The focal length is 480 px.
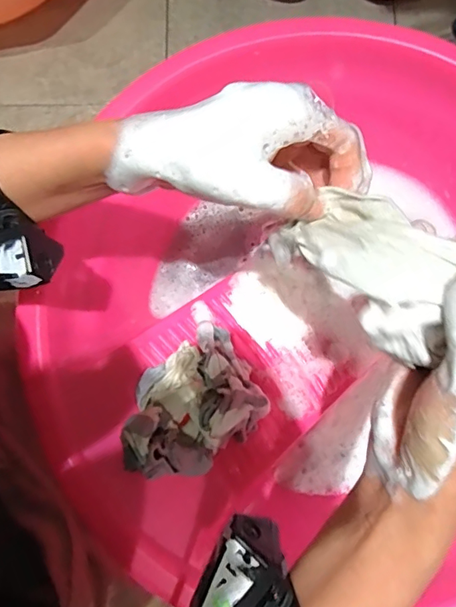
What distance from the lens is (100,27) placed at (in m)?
0.611

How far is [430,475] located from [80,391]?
26.7 centimetres

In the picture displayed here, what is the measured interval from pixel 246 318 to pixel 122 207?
16.2 cm

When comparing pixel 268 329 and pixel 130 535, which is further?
pixel 268 329

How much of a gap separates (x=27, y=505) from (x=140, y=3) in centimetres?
61.1

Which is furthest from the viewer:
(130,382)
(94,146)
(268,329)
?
(268,329)

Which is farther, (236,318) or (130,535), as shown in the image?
(236,318)

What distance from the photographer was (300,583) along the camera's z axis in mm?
263

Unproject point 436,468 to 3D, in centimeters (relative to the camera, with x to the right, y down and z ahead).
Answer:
(9.3, 7.3, 21.7)

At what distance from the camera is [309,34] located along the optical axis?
42.2 centimetres

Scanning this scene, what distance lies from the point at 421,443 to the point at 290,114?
6.88 inches

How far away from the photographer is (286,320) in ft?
1.483

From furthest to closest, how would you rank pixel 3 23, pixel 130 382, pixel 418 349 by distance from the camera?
pixel 3 23
pixel 130 382
pixel 418 349

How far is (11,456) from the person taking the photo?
52.4 cm

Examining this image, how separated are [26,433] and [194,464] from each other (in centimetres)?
24.7

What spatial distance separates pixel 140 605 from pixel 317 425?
23.1 cm

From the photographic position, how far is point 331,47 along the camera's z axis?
1.408 ft

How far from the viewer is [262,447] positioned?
1.338ft

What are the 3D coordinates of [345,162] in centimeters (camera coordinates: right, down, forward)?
(6.9, -8.3, 26.8)

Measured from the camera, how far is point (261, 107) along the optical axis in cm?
24.5

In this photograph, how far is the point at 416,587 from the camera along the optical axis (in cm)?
23.5

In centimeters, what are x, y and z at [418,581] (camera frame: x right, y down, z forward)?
(8.9, 12.7, 23.2)
